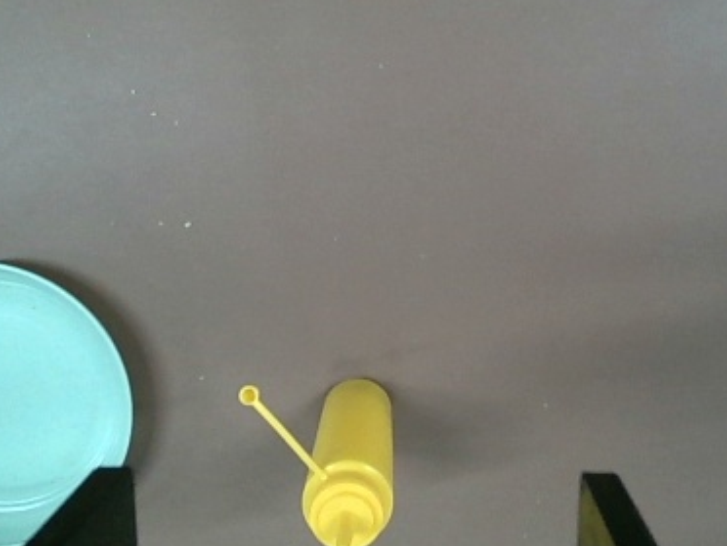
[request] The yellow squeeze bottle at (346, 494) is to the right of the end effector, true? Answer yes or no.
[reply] no
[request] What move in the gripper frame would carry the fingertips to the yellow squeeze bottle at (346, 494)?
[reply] left: 0.022 metres, down: 0.108 metres, forward: 0.210 metres
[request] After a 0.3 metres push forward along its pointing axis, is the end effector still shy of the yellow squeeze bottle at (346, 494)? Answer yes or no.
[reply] no
